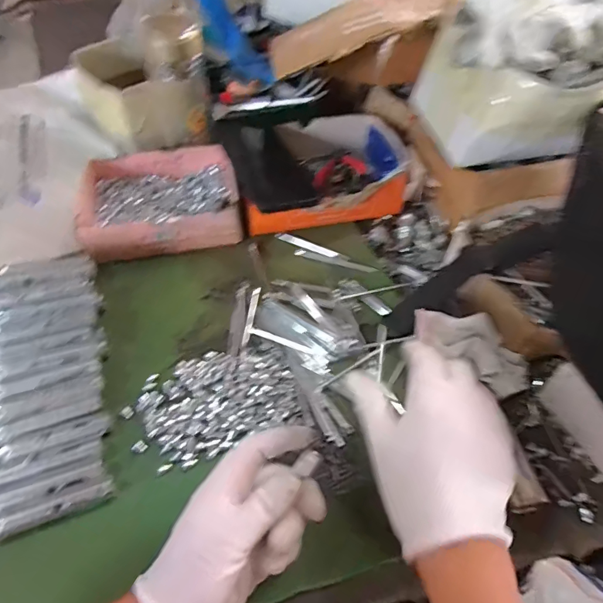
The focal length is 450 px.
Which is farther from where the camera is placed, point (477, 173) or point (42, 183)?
point (42, 183)

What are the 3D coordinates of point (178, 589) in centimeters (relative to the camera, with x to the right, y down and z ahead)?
(-7.4, 17.2, 27.1)

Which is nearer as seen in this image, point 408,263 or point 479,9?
point 479,9

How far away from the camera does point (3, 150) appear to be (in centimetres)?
62.3

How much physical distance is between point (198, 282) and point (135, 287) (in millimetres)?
70

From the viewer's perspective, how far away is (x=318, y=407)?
40.2 cm

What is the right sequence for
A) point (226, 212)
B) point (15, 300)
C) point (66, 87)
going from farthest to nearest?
point (66, 87) > point (226, 212) > point (15, 300)

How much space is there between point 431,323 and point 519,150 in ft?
0.575

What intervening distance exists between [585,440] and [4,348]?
0.507 metres

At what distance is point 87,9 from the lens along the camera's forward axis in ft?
3.686

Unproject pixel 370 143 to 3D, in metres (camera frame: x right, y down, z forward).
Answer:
(0.088, -0.204, 0.588)

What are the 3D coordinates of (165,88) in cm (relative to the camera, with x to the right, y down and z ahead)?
(-15.8, -24.8, 51.7)

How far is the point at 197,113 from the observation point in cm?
56.0

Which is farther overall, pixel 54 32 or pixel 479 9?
pixel 54 32

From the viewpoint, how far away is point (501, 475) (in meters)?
0.283

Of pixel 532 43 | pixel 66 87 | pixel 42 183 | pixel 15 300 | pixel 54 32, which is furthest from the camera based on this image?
pixel 54 32

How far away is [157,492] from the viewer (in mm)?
361

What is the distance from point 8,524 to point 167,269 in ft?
0.912

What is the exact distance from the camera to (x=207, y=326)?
1.495ft

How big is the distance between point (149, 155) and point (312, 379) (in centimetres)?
35.2

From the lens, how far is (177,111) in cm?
54.0

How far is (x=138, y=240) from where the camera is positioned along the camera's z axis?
471 millimetres

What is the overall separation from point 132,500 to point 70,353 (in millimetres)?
141
